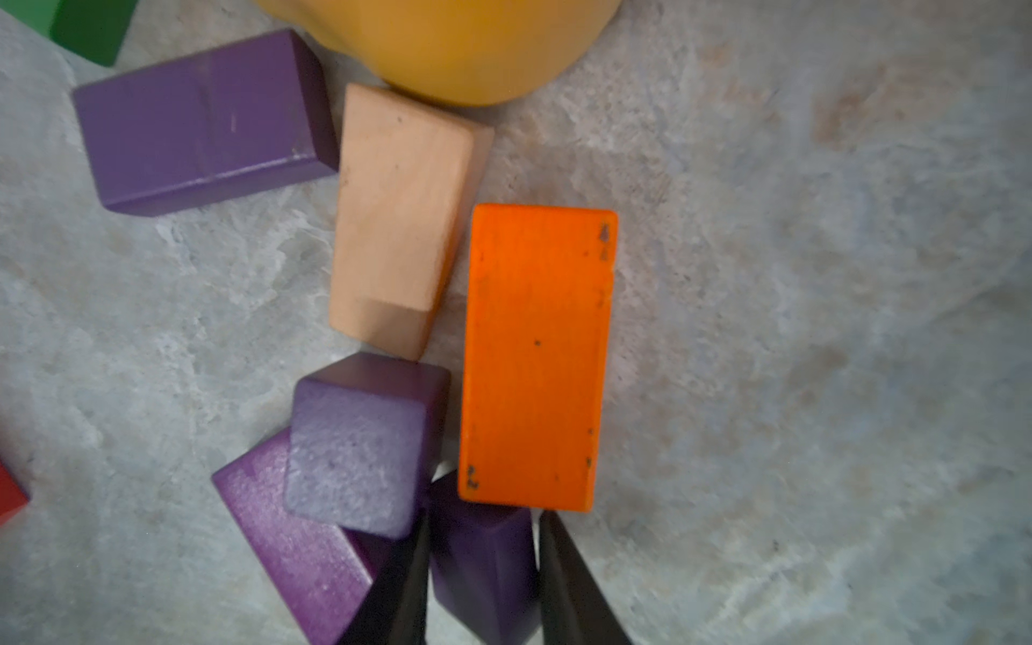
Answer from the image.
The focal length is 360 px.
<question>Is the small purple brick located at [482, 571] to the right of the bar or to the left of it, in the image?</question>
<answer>right</answer>
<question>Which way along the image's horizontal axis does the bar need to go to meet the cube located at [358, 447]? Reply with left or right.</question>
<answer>right</answer>
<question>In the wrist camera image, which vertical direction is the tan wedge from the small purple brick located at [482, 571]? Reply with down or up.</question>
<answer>up</answer>
